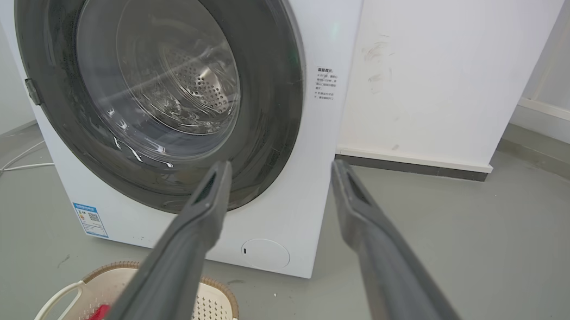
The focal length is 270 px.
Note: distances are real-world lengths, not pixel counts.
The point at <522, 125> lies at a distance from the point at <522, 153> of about 18.9 centimetres.
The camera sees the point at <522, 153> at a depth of 126.7 centimetres.
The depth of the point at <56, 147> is 55.6 centimetres.
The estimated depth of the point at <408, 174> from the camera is 111.4 centimetres.
